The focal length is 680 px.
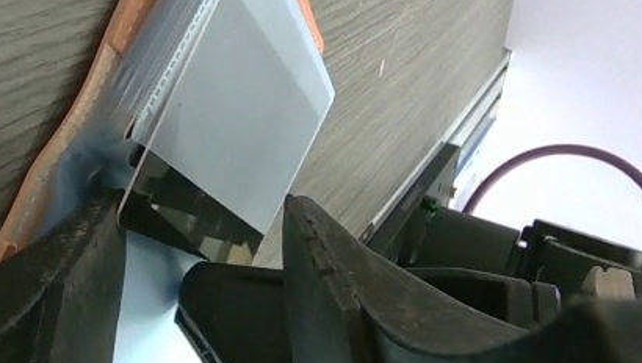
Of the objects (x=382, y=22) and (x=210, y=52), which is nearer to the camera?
(x=210, y=52)

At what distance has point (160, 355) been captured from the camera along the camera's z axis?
17.5 cm

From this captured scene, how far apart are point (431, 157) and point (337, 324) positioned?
40.2 cm

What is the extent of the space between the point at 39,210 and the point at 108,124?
22 millimetres

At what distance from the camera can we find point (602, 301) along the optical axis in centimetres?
3.9

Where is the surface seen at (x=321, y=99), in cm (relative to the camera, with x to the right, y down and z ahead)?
(0.0, -2.6, 21.4)

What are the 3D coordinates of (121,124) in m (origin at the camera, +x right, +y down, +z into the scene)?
(-0.040, -0.011, 0.131)

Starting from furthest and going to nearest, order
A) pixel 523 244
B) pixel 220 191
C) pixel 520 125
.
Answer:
1. pixel 520 125
2. pixel 523 244
3. pixel 220 191

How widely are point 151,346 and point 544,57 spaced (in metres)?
0.577

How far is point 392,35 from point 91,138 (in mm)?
207

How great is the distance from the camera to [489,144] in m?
0.695

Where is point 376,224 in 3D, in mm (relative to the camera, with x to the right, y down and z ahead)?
(30, 23, 394)

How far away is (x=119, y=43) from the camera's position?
0.132 metres

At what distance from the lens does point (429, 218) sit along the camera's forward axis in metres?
0.432

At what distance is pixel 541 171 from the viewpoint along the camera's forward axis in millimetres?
720

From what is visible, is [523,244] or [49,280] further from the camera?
[523,244]

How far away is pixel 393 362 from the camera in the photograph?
0.216 feet

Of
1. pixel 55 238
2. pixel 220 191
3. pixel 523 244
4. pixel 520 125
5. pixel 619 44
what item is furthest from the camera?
pixel 520 125

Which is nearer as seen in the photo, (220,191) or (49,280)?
(49,280)

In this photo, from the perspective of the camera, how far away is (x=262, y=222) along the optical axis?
20.0 cm

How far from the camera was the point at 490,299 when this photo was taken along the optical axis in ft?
0.565

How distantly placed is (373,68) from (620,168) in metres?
0.459

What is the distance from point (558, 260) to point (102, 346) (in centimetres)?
31.5
